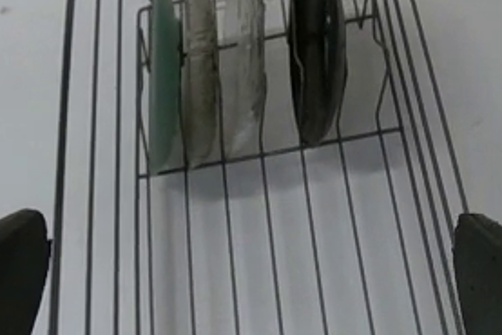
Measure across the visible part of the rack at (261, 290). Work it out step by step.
True size: about 32.2 cm
Opposite edges: (59, 174), (450, 133)
Size in the image = sqrt((450 - 59)^2 + (174 - 133)^2) = 393 px
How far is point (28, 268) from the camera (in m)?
0.138
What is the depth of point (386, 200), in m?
0.528
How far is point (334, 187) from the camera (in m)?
0.541
